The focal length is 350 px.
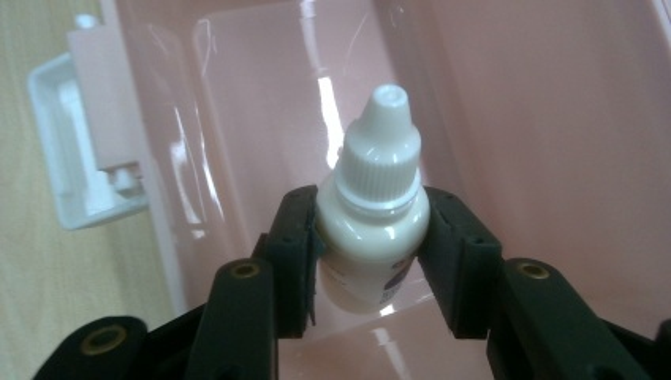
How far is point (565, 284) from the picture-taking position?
0.063 metres

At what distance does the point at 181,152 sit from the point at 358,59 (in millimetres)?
123

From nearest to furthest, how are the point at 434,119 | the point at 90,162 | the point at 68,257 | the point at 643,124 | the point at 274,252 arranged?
the point at 274,252 → the point at 90,162 → the point at 643,124 → the point at 68,257 → the point at 434,119

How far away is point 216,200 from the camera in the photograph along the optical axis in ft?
0.651

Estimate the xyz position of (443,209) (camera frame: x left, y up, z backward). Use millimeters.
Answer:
(-27, -5, -85)

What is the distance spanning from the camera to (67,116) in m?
0.095

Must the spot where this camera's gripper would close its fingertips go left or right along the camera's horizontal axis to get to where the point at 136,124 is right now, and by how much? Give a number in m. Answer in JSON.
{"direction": "left", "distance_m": 0.053}

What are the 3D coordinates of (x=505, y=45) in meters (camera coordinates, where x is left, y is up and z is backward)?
(-0.084, 0.071, -0.167)

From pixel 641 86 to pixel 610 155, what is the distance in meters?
0.027

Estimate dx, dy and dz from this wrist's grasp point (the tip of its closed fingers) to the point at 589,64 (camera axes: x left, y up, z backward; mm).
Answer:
(-88, 55, -18)

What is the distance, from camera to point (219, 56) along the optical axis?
20.6 centimetres

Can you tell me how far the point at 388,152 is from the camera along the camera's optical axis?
70mm

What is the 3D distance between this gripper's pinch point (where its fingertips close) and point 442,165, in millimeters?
125

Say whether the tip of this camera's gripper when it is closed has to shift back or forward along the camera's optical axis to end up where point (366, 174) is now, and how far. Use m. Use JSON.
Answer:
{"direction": "back", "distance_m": 0.039}

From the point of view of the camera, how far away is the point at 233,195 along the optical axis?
200 mm

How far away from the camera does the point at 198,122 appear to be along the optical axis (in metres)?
0.202

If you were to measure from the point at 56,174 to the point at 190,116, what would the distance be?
0.116 meters

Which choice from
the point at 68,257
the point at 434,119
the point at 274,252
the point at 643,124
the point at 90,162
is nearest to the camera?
the point at 274,252

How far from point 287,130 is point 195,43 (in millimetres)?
76

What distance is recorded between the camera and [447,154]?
22.1 cm

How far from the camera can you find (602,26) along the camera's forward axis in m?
0.123

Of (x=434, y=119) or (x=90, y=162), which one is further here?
(x=434, y=119)

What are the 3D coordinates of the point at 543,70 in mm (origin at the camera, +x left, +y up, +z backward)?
(-92, 53, -150)

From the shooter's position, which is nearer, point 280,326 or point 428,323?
point 280,326

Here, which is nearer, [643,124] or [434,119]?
[643,124]

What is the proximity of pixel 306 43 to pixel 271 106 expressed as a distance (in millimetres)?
47

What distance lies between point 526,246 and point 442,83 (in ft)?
0.364
